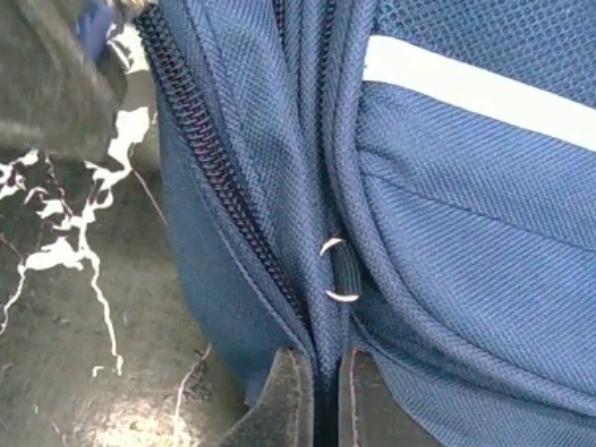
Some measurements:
Work out how far the point at <552, 353> is from the camera's viewpoint.
A) 2 inches B) 5 inches C) 3 inches
Answer: B
Determine whether the point at <407, 7> is located at a distance greater than 4 inches from the camera.
A) No B) Yes
Answer: B
Checking: how far is the point at <214, 237> from my camera right now? A rough figure will do.
Answer: 6 inches
What's the difference between how far the point at <41, 371> is and how far the point at <467, 269> is from the camera?
A) 7 inches B) 11 inches C) 17 inches D) 4 inches
Answer: D
Now determine: the point at <182, 154> or the point at <517, 371>, which is farther from the camera?
A) the point at <182, 154> B) the point at <517, 371>
Answer: A
